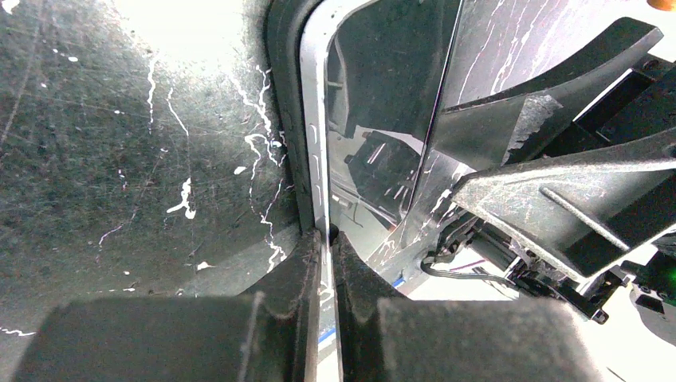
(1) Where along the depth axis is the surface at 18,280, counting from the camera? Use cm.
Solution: 8.5 cm.
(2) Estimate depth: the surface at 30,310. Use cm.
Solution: That's 9.2 cm.
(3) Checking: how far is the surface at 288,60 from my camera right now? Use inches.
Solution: About 3.8 in.
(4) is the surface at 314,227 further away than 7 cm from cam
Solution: Yes
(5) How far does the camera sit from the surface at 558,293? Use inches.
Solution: Close to 13.7 in.
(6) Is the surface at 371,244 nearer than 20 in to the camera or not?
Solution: Yes
